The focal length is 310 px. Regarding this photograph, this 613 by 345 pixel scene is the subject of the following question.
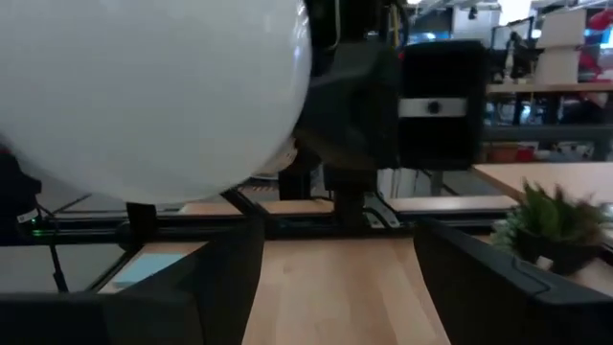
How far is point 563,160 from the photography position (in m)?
2.32

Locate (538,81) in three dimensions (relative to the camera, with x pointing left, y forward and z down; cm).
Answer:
(-156.8, 210.2, -62.7)

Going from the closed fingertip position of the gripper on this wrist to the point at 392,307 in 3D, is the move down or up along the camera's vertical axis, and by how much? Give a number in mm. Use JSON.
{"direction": "down", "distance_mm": 142}

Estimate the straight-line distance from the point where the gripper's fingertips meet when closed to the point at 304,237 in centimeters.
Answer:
43.9

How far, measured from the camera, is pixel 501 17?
378.1cm

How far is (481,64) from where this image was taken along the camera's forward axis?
0.472 ft

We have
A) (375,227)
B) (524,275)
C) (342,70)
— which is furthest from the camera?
(375,227)

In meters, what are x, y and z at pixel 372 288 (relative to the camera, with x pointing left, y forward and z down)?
(-0.083, 0.407, 0.151)

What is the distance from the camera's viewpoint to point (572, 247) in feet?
1.28

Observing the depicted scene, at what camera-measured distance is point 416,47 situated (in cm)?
15.2

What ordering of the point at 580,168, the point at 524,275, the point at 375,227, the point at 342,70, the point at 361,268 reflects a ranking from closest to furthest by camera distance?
the point at 524,275 → the point at 342,70 → the point at 361,268 → the point at 375,227 → the point at 580,168

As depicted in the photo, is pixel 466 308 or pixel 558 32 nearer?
pixel 466 308

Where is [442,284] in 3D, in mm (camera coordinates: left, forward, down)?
(-38, 87, 31)

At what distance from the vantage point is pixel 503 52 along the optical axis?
2.11 m

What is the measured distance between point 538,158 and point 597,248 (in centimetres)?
239.3

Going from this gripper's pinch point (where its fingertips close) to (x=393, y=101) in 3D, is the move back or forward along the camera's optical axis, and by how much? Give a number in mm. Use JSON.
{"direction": "forward", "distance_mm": 40}

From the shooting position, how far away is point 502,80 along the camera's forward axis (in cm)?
215.8

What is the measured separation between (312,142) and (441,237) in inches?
2.19

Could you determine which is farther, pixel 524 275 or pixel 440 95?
pixel 440 95

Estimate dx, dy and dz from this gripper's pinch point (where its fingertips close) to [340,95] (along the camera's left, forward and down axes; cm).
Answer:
(-0.2, 2.0, -5.1)

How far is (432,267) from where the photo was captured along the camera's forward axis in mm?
93

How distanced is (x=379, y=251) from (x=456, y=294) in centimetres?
43.1

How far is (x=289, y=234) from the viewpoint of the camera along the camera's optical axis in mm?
536

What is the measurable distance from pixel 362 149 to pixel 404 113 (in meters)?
0.03

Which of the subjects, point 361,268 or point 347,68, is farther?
point 361,268

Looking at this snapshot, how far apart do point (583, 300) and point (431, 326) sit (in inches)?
13.21

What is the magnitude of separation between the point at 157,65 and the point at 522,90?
252.7 centimetres
